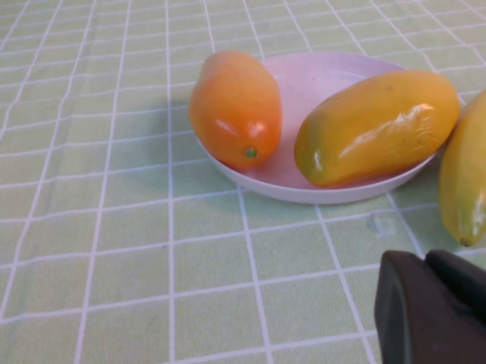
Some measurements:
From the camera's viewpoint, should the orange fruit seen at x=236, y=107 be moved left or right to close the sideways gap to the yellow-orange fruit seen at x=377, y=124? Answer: right
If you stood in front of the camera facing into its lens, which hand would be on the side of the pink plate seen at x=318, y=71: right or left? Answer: left
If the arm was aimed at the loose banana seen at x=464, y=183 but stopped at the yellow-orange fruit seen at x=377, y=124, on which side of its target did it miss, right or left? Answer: left
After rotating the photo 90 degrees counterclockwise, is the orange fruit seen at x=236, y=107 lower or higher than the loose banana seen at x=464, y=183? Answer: lower
